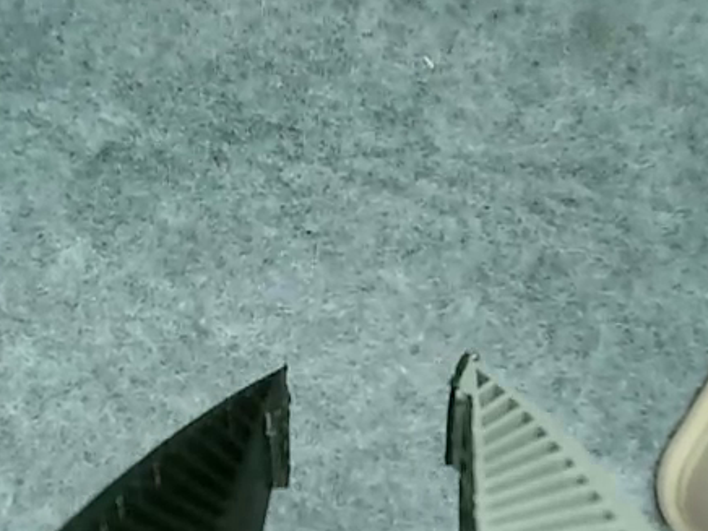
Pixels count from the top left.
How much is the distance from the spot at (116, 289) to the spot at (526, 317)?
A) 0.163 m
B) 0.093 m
B
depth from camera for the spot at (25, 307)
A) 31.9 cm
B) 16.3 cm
B
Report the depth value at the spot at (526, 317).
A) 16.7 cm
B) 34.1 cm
A
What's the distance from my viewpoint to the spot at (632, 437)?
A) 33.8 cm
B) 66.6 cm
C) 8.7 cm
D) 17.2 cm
D
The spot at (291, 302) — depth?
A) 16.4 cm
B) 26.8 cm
A
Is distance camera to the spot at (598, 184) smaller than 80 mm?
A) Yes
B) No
B
